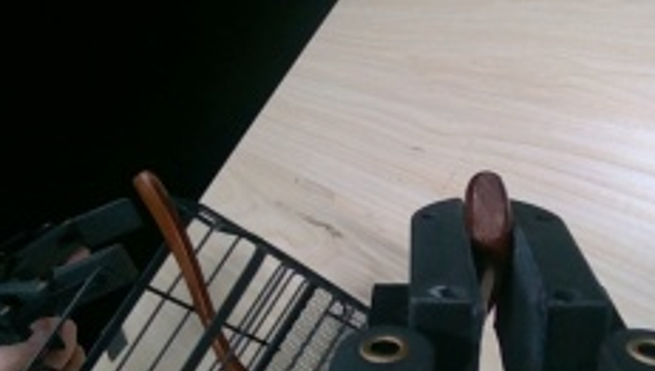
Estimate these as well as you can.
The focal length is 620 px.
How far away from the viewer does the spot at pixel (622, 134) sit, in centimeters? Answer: 33.4 centimeters.
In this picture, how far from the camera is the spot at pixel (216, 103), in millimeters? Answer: 1196 millimeters.
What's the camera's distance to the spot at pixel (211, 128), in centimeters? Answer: 119.3 centimeters.
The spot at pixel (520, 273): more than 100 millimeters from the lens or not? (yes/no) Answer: No.
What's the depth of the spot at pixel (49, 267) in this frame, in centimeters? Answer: 45.3 centimeters.
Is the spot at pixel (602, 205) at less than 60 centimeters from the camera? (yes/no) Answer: Yes.
